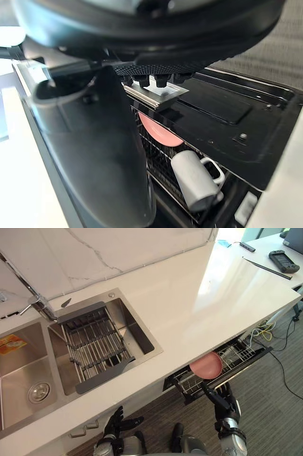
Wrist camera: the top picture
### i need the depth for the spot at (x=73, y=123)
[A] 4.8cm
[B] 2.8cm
A

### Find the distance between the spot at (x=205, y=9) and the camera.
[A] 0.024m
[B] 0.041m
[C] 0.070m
B

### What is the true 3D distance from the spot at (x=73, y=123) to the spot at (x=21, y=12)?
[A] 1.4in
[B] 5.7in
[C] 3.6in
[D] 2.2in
A

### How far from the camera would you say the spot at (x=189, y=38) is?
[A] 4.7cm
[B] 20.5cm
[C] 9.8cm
A

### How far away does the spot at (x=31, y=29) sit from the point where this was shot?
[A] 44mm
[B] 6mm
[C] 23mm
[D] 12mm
A

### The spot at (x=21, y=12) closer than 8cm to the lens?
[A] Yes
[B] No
A

